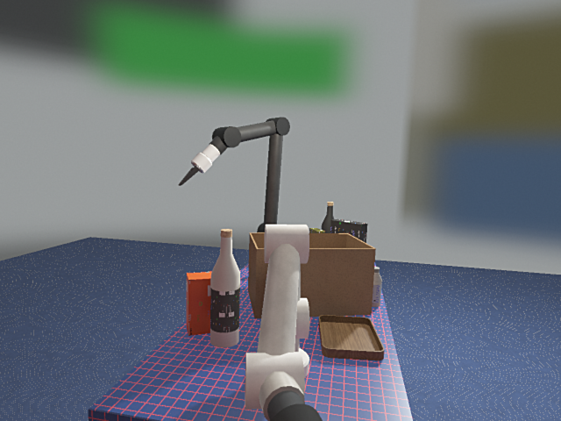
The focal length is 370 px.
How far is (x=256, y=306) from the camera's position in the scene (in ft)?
3.722

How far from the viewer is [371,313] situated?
1202mm

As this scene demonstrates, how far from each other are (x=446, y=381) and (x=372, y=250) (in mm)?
1888

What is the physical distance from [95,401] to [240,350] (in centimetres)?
175.3

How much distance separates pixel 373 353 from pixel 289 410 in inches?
18.16

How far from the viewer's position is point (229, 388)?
2.562 ft

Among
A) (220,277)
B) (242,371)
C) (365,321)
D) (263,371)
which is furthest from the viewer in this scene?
(365,321)

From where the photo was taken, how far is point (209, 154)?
147.6cm

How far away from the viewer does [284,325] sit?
2.256 feet

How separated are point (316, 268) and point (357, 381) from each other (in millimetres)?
386

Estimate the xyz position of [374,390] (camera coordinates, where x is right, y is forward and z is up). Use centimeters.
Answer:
(20.2, 79.3, -38.6)

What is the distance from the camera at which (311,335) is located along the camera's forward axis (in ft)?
3.417

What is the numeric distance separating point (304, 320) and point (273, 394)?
24.3cm

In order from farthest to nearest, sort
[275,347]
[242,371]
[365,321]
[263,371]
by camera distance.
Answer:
[365,321], [242,371], [275,347], [263,371]

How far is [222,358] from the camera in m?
0.903

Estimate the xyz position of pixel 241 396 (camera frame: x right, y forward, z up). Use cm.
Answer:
(-8.0, 75.6, -38.0)

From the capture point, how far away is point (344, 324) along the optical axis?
111.2 cm

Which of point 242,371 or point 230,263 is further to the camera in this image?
point 230,263

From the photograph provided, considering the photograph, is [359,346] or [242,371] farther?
[359,346]

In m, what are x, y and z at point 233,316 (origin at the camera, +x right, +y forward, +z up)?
(-0.121, 0.955, -0.273)

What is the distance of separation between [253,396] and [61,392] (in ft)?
7.328

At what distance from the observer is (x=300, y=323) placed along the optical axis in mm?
803
